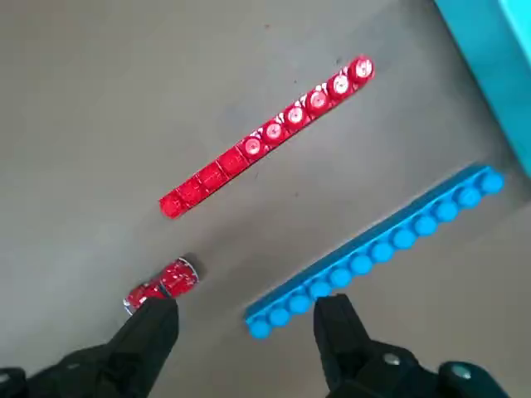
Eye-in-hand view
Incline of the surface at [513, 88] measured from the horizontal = 86 degrees
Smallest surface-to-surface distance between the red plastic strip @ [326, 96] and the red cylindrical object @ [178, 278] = 0.069 meters
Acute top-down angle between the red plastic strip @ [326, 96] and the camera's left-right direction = 35 degrees
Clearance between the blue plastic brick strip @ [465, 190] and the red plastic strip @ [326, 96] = 0.161 meters
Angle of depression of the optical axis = 81 degrees
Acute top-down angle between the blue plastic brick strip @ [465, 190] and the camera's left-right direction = 34 degrees
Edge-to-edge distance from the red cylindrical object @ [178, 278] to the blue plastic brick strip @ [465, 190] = 0.079 meters
